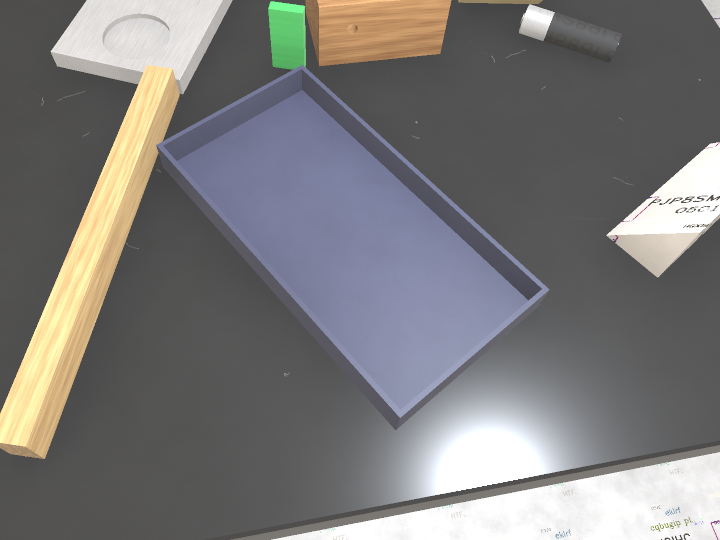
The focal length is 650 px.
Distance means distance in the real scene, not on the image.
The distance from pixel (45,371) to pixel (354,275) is 168mm.
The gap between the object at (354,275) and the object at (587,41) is 159mm.
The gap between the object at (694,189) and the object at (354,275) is 71mm.
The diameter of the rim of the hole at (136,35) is 46mm.
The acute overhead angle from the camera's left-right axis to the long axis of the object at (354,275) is 49°.
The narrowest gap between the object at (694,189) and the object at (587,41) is 91mm.
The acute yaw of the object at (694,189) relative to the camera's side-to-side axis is 42°.
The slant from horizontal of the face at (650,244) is 90°.
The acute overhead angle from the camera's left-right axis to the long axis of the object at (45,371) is 83°.
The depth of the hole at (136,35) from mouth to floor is 4mm.
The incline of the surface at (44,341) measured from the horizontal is 0°.
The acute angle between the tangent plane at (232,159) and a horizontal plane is 0°.
